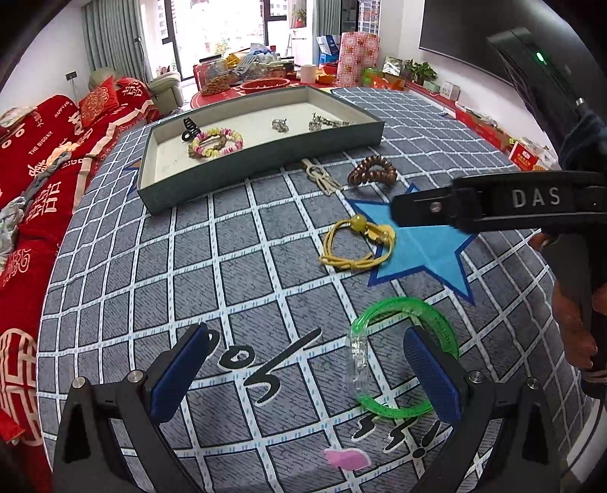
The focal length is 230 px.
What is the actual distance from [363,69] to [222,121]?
255.6 cm

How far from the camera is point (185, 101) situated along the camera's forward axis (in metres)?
2.315

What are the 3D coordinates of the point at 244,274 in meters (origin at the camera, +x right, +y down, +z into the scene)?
(-0.043, 0.011, 0.162)

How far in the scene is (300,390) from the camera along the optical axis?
0.118 meters

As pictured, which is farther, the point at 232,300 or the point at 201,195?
the point at 201,195

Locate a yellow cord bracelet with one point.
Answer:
[357, 243]

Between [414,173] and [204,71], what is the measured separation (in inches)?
54.44

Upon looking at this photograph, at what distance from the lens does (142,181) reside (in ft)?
0.622

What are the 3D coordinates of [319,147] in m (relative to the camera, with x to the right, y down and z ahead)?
(0.014, -0.123, 0.236)

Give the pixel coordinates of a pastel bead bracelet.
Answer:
(216, 142)

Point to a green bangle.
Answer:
(402, 356)

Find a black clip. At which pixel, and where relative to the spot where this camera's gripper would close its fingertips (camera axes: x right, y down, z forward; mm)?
(189, 128), offset (-167, -223, 138)

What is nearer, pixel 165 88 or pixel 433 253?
pixel 433 253

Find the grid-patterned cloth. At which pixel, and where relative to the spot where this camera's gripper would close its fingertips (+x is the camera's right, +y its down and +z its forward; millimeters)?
(151, 273), offset (-126, -23, 30)

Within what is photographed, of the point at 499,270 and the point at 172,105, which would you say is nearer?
the point at 499,270

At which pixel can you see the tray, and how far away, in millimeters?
[261, 151], 208 millimeters

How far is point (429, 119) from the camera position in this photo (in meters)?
0.362

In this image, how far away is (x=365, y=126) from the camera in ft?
0.779

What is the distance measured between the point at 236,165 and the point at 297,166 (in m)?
0.067

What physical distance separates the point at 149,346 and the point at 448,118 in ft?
2.060

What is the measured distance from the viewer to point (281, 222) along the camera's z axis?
0.189 m

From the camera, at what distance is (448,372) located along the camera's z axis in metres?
0.068

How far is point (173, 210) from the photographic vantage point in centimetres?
20.3
